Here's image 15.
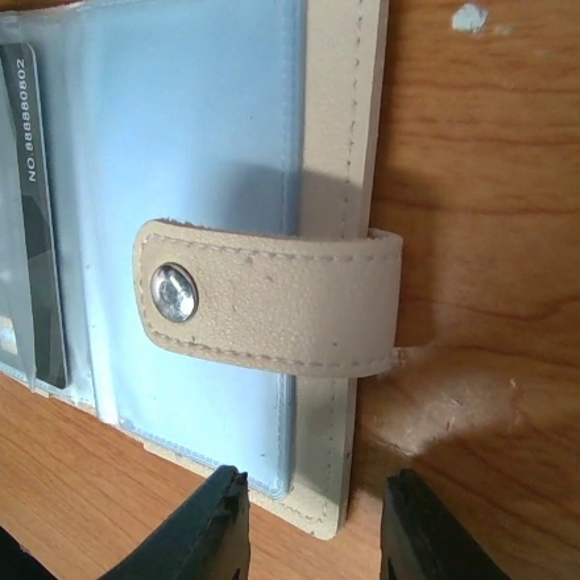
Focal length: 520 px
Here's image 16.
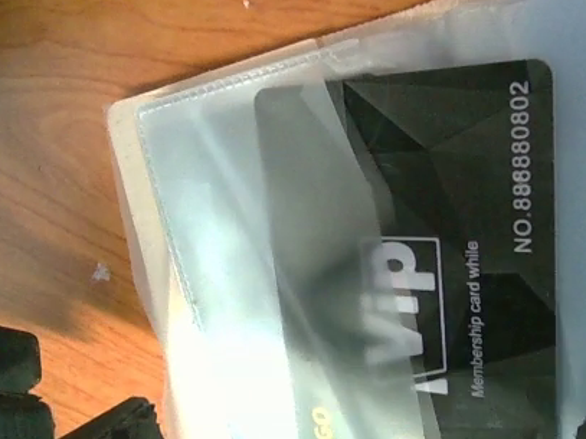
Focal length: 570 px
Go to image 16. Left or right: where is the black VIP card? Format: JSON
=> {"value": "right"}
